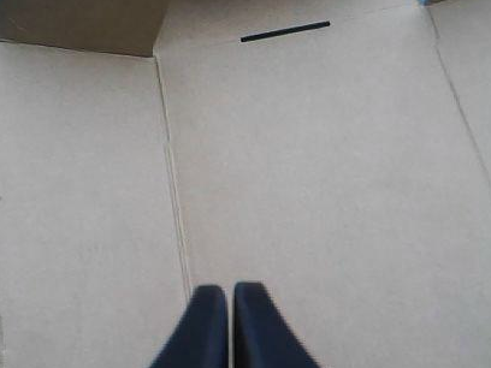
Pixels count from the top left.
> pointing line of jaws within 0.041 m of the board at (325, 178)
No
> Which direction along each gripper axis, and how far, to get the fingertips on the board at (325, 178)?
0.060 m right; 0.055 m down; 0.222 m forward
